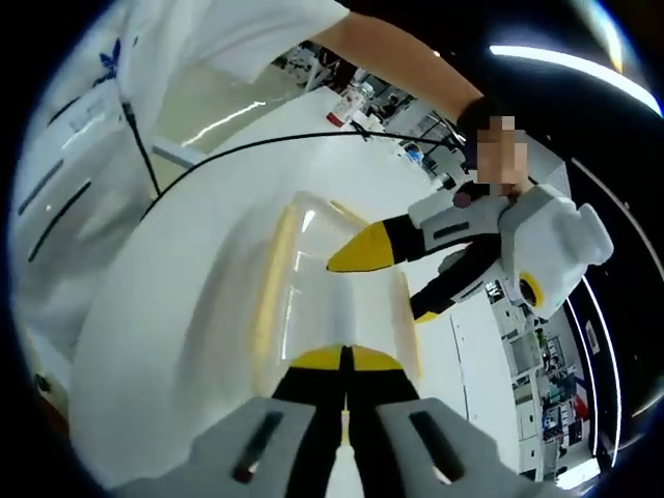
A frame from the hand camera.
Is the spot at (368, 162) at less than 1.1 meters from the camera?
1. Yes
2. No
1.
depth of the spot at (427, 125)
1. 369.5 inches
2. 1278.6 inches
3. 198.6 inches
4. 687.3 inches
3.
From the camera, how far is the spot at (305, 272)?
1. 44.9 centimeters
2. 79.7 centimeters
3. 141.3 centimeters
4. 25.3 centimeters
4.
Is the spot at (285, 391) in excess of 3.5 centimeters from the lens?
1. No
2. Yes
2.
